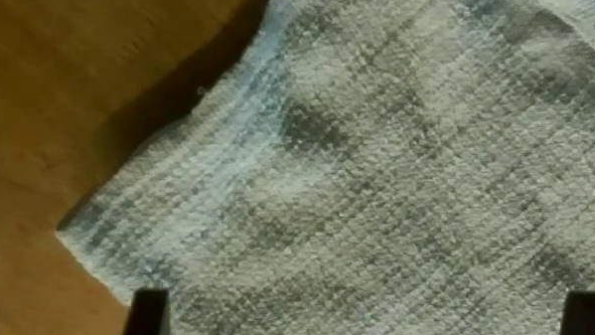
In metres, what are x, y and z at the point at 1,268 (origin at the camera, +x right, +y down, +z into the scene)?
(-0.116, 0.040, 0.274)

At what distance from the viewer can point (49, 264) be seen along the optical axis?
0.276 m

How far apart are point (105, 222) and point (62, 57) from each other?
0.210 ft

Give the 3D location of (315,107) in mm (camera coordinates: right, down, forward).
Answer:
(6, -22, 272)

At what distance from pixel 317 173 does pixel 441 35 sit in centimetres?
6.5

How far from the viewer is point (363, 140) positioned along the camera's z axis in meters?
0.274

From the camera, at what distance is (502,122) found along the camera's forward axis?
0.277 metres

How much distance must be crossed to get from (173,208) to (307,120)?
5.9 cm

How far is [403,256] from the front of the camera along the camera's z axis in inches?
11.06

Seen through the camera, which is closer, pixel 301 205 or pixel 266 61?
pixel 266 61

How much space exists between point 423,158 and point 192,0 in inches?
4.07

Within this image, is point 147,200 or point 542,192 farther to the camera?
point 542,192

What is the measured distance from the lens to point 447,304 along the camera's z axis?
287mm

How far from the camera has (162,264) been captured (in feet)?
0.865

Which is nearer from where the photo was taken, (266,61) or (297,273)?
(266,61)

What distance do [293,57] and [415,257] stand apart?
90 millimetres

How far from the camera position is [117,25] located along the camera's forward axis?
0.265 meters

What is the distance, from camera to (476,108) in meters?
0.274

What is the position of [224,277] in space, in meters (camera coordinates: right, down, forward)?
(-0.028, 0.042, 0.273)

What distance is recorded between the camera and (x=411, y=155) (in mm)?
277
